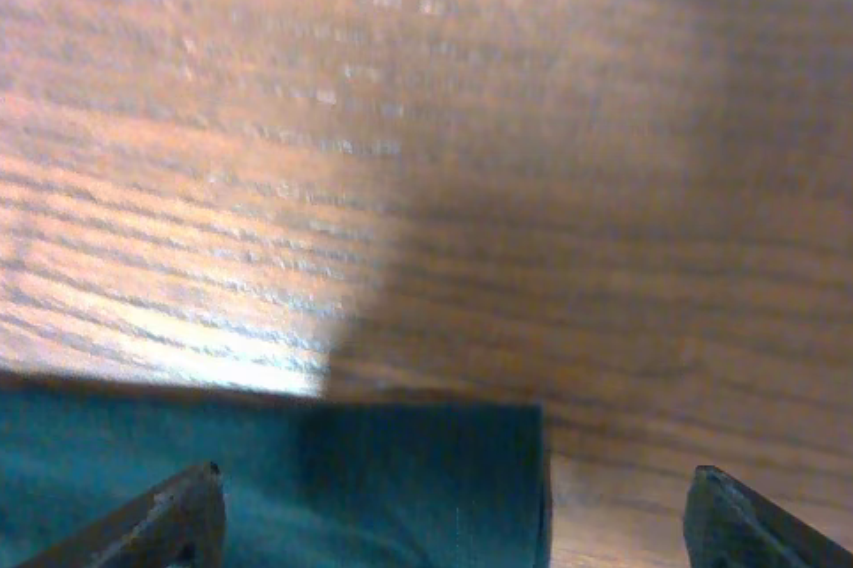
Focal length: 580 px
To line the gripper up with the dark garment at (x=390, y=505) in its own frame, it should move 1.4 centimeters left and 2.1 centimeters down.
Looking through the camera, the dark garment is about 12.4 centimeters away.
